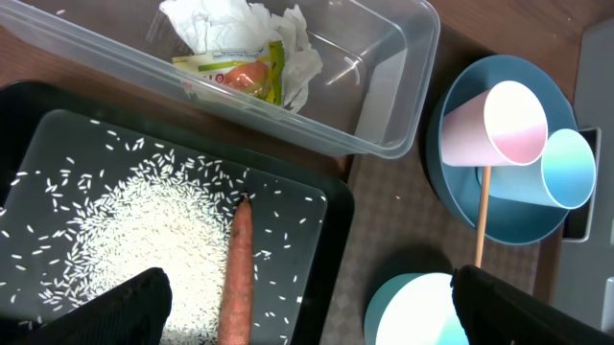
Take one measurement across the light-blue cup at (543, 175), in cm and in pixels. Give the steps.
True span ≈ 6.7 cm
Opposite edges: (539, 204), (549, 136)
Apparent span = sqrt((549 - 539)^2 + (204 - 136)^2) = 69 px
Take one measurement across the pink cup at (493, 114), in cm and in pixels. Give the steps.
True span ≈ 6.8 cm
Opposite edges: (493, 87), (495, 165)
Apparent span = sqrt((495 - 493)^2 + (165 - 87)^2) = 78 px
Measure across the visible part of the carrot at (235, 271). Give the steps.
True span ≈ 2.2 cm
Opposite edges: (226, 270), (253, 274)
Apparent span = sqrt((253 - 226)^2 + (274 - 270)^2) = 27 px
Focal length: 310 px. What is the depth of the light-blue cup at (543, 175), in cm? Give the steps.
Depth = focal length * true span / apparent span = 310 * 6.7 / 69 = 30.1 cm
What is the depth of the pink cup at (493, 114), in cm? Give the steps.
Depth = focal length * true span / apparent span = 310 * 6.8 / 78 = 27.0 cm
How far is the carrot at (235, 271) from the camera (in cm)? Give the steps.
Depth = focal length * true span / apparent span = 310 * 2.2 / 27 = 25.3 cm
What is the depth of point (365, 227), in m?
0.318
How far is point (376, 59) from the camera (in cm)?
31.5
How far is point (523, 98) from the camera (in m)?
0.282
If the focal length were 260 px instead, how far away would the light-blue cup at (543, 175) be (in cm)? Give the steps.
Depth = focal length * true span / apparent span = 260 * 6.7 / 69 = 25.2 cm
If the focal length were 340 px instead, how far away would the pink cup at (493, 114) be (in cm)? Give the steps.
Depth = focal length * true span / apparent span = 340 * 6.8 / 78 = 29.6 cm
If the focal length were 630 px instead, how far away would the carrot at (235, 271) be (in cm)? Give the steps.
Depth = focal length * true span / apparent span = 630 * 2.2 / 27 = 51.3 cm
